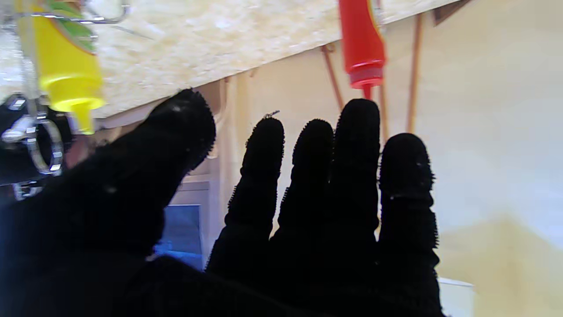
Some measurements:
Input: Between the yellow bottle at pixel 66,66 and the red bottle at pixel 361,44, which is at greater depth?
Output: The red bottle.
Input: what is distance of the spot at 47,88 to the camera
Output: 19.1 cm.
Input: What's the distance between the yellow bottle at pixel 66,66 and the red bottle at pixel 361,44?
Output: 27.3 cm.
Input: Give me the range from the camera to the spot at 57,56.
Output: 18.8 cm.
Input: Tell me how far into the scene the spot at 364,78 sits, measured from the camera.
Output: 26.3 cm.
Input: What's the spatial distance between the spot at 364,78 and the spot at 260,35?
Output: 22.5 cm.
